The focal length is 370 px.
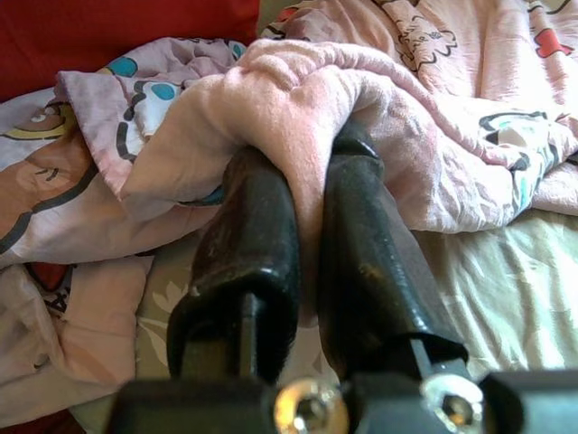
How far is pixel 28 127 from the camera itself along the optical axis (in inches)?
14.11

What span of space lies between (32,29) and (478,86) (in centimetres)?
55.0

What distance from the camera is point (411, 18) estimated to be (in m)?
0.584

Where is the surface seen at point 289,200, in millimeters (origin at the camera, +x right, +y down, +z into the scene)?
(1, -2, 61)

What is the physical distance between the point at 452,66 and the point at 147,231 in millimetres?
471

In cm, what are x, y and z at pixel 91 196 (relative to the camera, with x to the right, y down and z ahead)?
(-18.0, -1.5, 33.2)

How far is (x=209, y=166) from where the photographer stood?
10.3 centimetres

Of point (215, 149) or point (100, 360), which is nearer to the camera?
point (215, 149)

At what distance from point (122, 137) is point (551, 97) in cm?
55.4

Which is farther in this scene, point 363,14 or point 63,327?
point 363,14

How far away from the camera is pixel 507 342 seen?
33.2 centimetres

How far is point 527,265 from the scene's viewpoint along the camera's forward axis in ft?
1.221

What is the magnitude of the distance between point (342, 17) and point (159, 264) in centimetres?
51.4

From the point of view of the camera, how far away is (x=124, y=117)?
1.213ft

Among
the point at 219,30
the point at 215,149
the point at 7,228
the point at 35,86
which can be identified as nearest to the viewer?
the point at 215,149

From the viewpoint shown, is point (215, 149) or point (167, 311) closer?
point (215, 149)

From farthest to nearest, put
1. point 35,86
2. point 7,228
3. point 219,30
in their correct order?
point 219,30 → point 35,86 → point 7,228

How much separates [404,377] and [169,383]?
0.119ft

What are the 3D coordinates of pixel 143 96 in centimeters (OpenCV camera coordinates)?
(-15.3, -12.5, 38.5)

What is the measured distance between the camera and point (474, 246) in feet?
1.244

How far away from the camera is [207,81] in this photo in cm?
9.1

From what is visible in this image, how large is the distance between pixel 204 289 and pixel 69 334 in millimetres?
321

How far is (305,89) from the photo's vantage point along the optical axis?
77 mm
